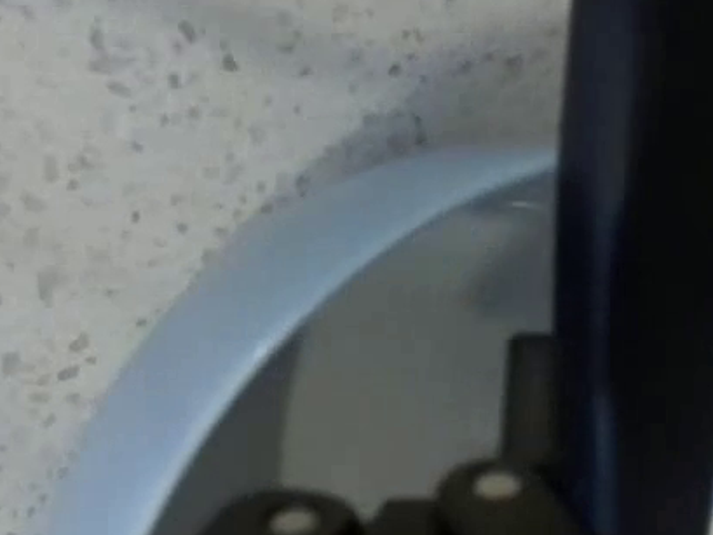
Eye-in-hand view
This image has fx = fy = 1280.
point column 550, row 81 depth ... 261 millimeters
the handle near column 658, row 201 depth ... 170 millimeters
point column 318, row 140 depth ... 239 millimeters
point column 556, row 114 depth ... 263 millimeters
point column 422, row 30 depth ... 245 millimeters
point column 429, row 453 depth ... 261 millimeters
